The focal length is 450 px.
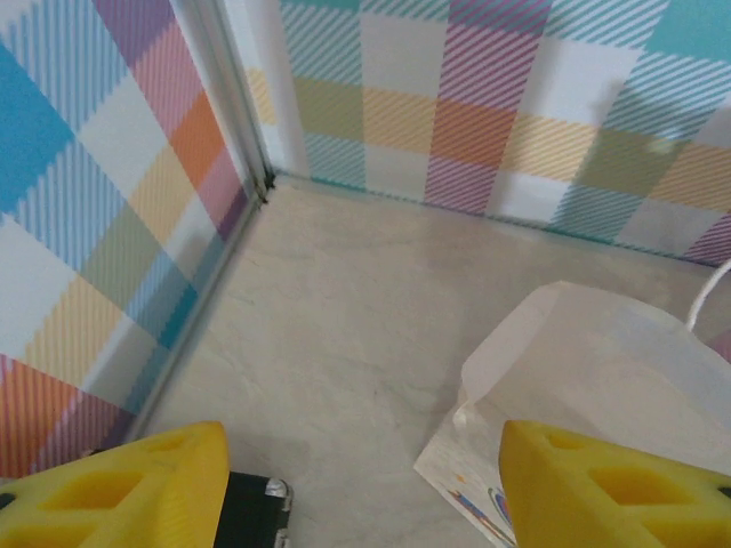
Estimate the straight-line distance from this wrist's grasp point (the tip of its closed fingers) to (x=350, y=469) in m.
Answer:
0.41

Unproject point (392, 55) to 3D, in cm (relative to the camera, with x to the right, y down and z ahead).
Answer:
(3.5, -23.2, 47.0)

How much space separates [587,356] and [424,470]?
0.20 metres

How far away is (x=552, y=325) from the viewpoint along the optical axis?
12.05 inches

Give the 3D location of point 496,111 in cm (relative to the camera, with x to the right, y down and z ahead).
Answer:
(15.1, -18.1, 49.1)

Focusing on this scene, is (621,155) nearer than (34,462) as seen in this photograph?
No

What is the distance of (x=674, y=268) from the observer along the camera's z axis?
22.77 inches

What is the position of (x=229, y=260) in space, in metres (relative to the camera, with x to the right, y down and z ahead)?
(-0.189, -0.021, 0.653)

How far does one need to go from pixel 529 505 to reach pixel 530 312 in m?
0.21

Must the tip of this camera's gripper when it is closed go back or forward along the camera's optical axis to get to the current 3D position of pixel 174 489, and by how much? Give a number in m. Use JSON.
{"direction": "back", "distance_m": 0.024}

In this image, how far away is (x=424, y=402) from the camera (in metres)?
0.50

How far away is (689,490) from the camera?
0.206 feet

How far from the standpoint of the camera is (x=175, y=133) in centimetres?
49.8

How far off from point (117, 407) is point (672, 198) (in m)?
0.69

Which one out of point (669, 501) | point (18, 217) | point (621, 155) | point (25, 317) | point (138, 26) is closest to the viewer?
point (669, 501)

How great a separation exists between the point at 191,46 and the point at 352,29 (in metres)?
0.18

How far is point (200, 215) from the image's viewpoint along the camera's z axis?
58.9 centimetres

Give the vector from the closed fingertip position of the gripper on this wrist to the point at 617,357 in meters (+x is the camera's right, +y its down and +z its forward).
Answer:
(0.177, 0.022, 0.214)

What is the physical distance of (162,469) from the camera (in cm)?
6.9

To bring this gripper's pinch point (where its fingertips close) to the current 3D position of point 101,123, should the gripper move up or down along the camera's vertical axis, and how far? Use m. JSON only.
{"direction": "up", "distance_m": 0.169}

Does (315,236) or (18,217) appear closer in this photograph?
(18,217)

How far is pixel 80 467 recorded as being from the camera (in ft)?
0.23

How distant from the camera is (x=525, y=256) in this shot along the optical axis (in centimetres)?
58.7

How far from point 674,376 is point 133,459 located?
12.41 inches

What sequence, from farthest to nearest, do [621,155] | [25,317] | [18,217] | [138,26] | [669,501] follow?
[621,155]
[138,26]
[25,317]
[18,217]
[669,501]

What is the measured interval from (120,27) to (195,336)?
0.34 meters

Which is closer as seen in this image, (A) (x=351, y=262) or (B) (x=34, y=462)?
(B) (x=34, y=462)
